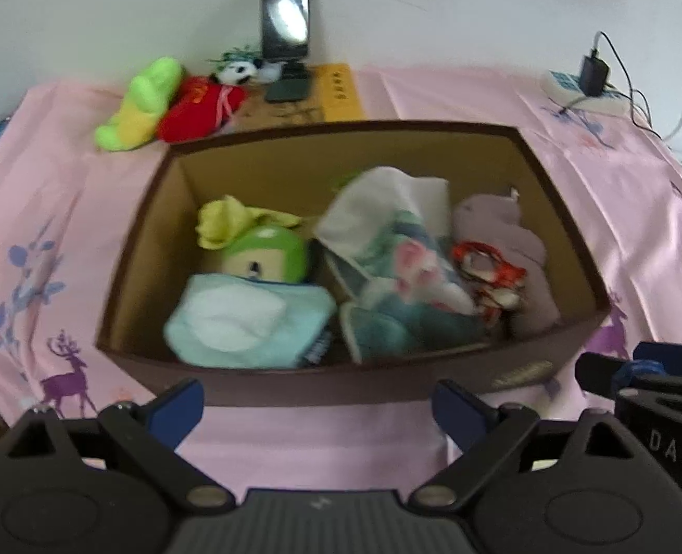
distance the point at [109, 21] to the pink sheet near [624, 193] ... 0.841 m
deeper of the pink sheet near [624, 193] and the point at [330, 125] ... the pink sheet near [624, 193]
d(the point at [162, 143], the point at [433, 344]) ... 0.492 m
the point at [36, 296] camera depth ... 0.358 m
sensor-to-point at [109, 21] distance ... 0.464 m
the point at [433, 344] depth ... 0.227 m
